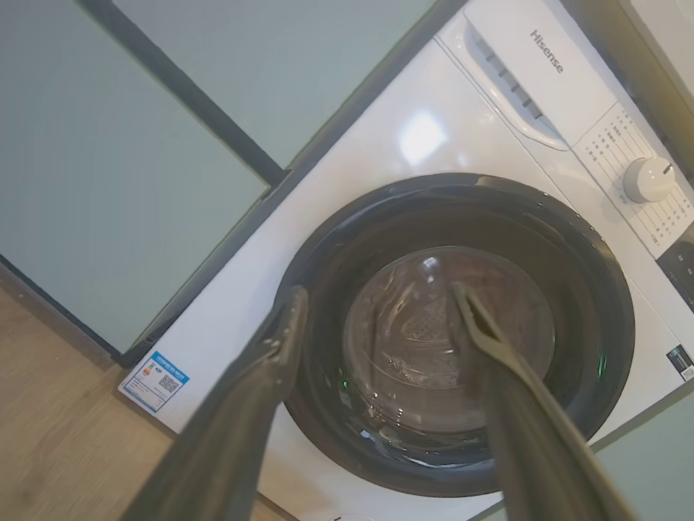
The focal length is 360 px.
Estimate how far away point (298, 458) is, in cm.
57.5
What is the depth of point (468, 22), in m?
0.393
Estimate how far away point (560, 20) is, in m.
0.402
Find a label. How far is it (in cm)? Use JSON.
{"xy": [157, 380], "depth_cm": 55.0}
